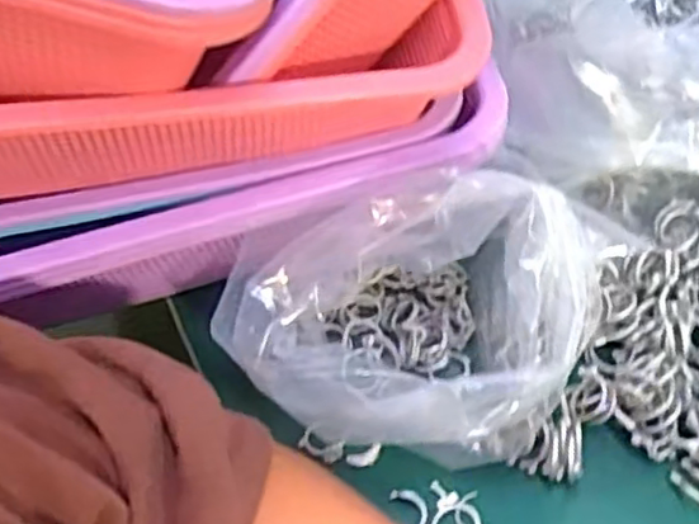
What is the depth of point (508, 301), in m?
0.32
